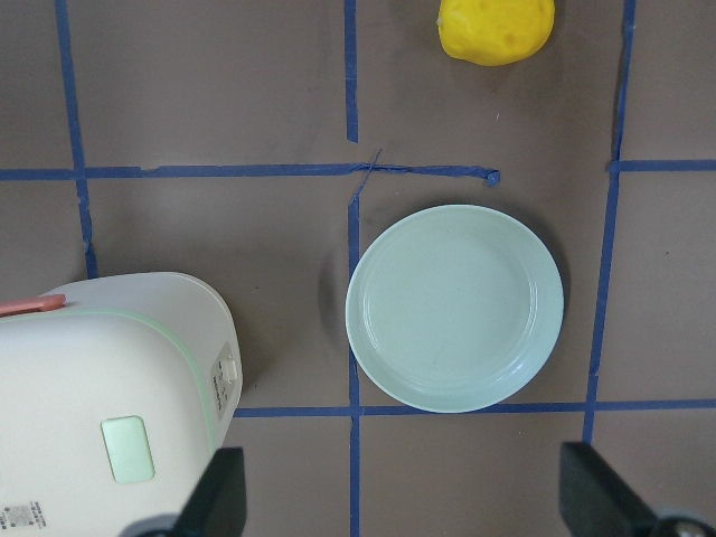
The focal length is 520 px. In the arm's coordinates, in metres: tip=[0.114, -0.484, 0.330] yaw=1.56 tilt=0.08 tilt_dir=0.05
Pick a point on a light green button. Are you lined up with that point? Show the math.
Light green button: at (125, 433)
Where the gripper would land: (372, 273)
Offset right in the picture ≈ -0.158 m
Offset up in the picture ≈ -0.068 m
Picture right, in the arm's axes = (cos(yaw), sin(yaw)) = (cos(1.56), sin(1.56)) = (0.011, 1.000)
Picture up, in the arm's axes = (-sin(yaw), cos(yaw)) = (-1.000, 0.011)
Move = offset right · picture right + offset up · picture up = -0.158 · (0.011, 1.000) + (-0.068) · (-1.000, 0.011) = (0.066, -0.159) m
Target = tip + move = (0.114, -0.484) + (0.066, -0.159) = (0.180, -0.643) m
Distance to move = √(0.066² + (-0.159)²) = 0.172 m
Lined up (within 0.02 m)? 0.172 ≥ 0.02, so no
